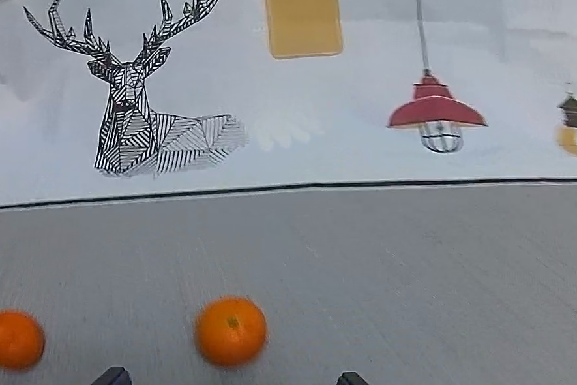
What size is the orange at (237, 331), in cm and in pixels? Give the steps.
Actual size ≈ 3.9 cm
Edge pixels: (195, 331), (266, 331)
Size in pixels = 266 − 195 = 71 px
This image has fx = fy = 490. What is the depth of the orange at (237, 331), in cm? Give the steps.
Distance = focal length × actual size ÷ size in pixels = 490 × 3.9 ÷ 71 = 26.9 cm
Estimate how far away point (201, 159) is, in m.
0.371
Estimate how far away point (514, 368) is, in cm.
23.3
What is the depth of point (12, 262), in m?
0.337
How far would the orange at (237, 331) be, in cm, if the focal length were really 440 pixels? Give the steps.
Distance = focal length × actual size ÷ size in pixels = 440 × 3.9 ÷ 71 = 24.2 cm
